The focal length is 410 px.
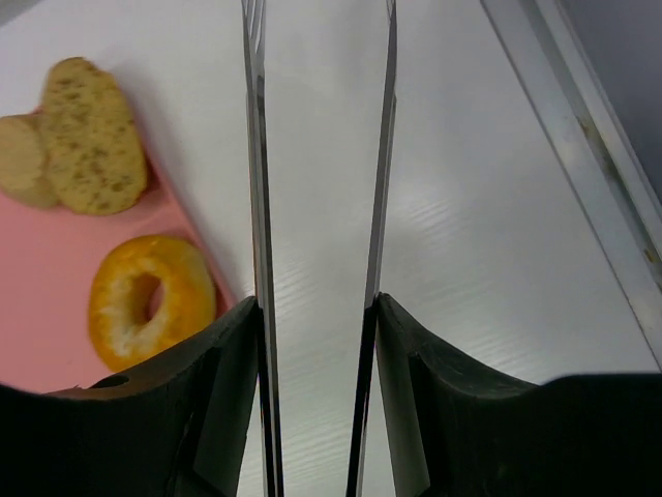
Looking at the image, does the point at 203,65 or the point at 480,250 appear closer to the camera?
the point at 480,250

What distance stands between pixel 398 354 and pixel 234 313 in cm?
5.3

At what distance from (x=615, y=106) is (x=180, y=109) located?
28.4 cm

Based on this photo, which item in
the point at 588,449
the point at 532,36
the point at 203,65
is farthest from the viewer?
the point at 203,65

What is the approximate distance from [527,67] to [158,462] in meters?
0.285

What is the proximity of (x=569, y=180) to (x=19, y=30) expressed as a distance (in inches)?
16.02

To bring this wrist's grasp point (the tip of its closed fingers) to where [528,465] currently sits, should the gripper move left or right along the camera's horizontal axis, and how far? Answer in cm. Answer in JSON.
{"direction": "right", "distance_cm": 2.5}

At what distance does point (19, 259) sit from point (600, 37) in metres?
0.429

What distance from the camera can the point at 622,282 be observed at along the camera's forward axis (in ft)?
0.811

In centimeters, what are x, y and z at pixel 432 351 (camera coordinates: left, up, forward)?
(-2.3, -2.3, 9.2)

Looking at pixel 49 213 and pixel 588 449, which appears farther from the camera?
pixel 49 213

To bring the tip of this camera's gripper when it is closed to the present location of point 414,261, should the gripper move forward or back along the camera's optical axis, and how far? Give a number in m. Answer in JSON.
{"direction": "forward", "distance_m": 0.115}

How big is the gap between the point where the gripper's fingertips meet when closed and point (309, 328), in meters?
0.131

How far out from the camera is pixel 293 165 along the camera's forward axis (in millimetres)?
275

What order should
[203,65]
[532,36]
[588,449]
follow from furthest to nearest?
[203,65] > [532,36] > [588,449]

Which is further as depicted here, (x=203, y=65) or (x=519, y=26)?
(x=203, y=65)

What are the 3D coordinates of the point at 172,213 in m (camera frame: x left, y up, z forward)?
(0.113, 0.026, 0.286)

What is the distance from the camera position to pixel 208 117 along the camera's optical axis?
0.284 metres

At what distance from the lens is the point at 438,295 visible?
0.860 feet

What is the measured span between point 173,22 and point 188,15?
0.012 m

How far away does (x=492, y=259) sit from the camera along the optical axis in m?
0.257

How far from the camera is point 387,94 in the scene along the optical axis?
0.870ft

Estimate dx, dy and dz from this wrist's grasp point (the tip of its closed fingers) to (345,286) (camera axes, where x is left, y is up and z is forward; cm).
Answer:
(-1.4, -0.4, 12.2)

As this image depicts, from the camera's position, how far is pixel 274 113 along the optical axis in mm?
276

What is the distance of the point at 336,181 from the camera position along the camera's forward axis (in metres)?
0.271

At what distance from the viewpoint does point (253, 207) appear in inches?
11.00

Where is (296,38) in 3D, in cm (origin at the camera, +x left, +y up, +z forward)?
(2.5, 14.3, 27.4)
